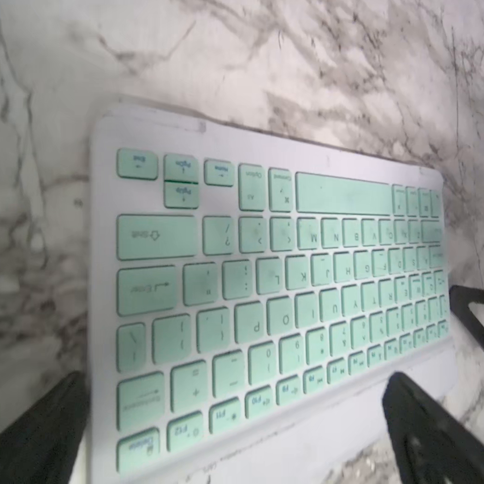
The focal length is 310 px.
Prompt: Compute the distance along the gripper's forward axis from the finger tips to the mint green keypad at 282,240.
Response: The mint green keypad at 282,240: 5.9 cm.

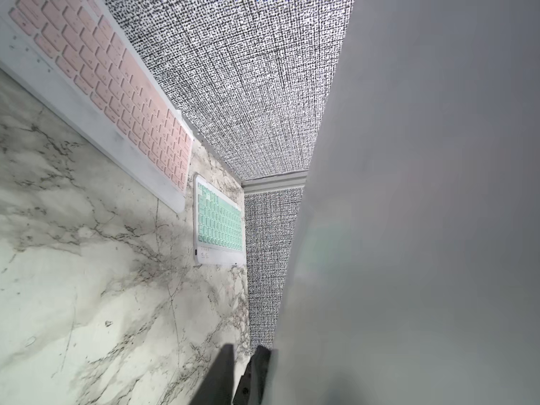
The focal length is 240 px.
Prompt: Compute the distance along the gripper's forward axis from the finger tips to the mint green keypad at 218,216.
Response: The mint green keypad at 218,216: 39.5 cm.

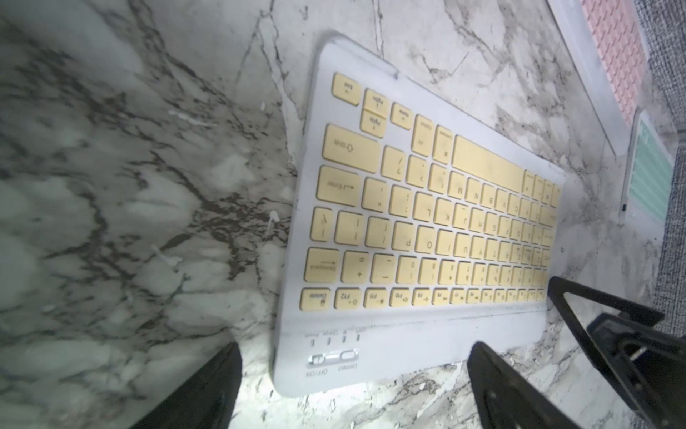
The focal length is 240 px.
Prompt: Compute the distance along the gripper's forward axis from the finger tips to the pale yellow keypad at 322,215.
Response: The pale yellow keypad at 322,215: 3.3 cm.

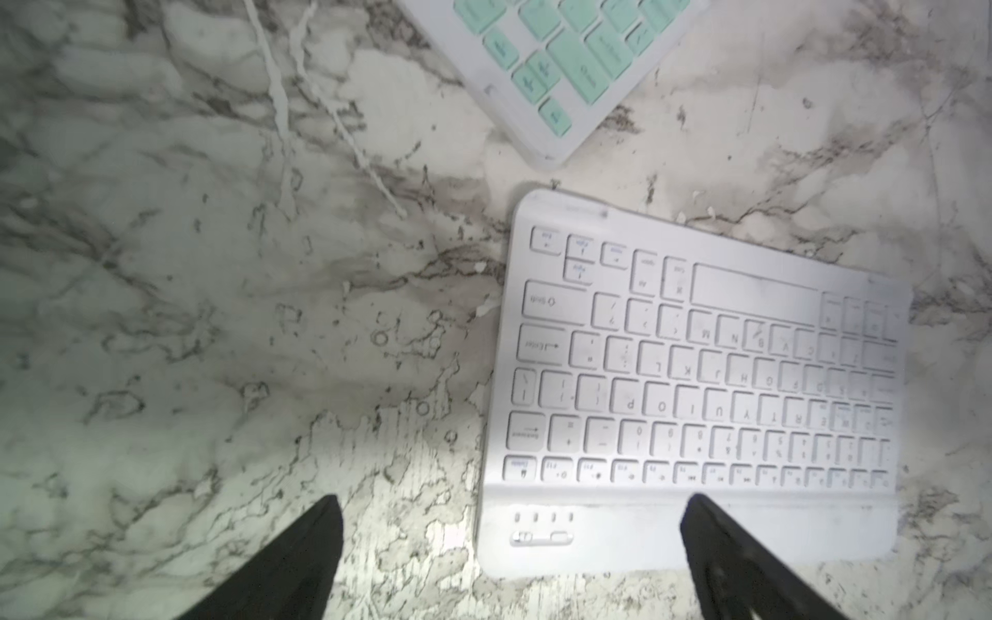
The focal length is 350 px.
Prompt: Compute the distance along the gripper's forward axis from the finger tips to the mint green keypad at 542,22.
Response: The mint green keypad at 542,22: 12.3 cm.

